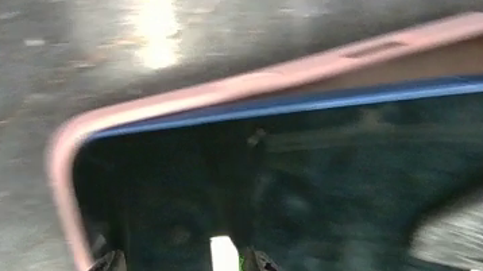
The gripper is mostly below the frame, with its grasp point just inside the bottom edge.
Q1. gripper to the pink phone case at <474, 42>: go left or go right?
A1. Right for the pink phone case at <474, 42>.

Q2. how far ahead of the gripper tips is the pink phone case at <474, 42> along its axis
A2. Approx. 0.058 m.

